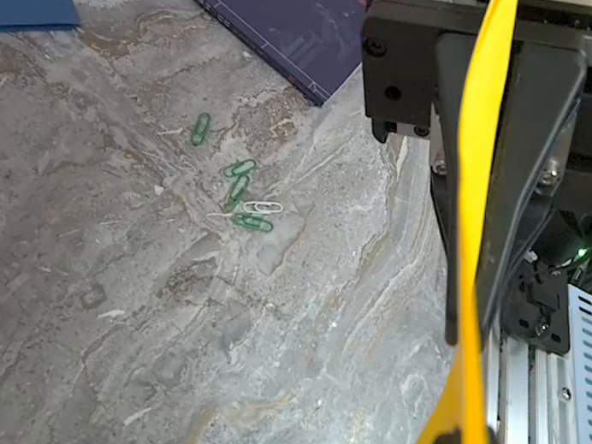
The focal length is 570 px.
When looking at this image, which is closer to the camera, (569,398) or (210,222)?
(210,222)

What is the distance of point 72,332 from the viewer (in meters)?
0.364

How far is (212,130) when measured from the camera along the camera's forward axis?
449mm

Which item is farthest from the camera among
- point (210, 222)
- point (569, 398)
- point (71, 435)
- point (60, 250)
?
point (569, 398)

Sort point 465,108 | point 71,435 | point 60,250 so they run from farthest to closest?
1. point 60,250
2. point 71,435
3. point 465,108

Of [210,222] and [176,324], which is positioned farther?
[210,222]

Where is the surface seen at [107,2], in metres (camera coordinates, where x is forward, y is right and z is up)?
(0.465, -0.133, 0.155)

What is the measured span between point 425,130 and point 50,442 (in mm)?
240

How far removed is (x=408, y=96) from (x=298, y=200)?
0.846ft

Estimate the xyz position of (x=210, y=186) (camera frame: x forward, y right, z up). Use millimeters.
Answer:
(428, -53, 25)

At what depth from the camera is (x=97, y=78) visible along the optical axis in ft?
1.426

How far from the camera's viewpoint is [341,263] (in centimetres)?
43.6

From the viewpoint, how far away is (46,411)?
344 mm

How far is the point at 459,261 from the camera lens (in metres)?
0.110

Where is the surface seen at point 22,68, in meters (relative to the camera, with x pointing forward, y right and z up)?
(0.419, -0.165, 0.095)

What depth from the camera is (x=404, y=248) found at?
1.518 feet

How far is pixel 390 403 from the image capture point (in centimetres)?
40.3

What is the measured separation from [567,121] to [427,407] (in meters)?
0.300

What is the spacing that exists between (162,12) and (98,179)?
0.485 feet

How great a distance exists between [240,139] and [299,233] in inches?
3.19

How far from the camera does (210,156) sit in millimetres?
439

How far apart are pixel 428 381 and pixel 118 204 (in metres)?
0.231

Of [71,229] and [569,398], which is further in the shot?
[569,398]
